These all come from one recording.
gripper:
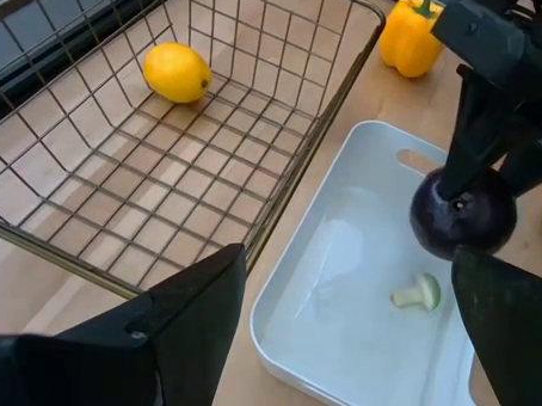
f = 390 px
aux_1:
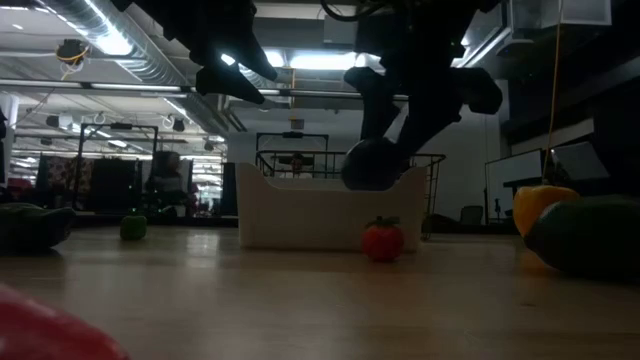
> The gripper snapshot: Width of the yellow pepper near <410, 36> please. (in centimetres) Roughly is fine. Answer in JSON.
{"estimate_cm": 7}
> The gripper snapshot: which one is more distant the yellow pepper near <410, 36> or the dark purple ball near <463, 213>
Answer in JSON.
{"estimate": "yellow pepper"}
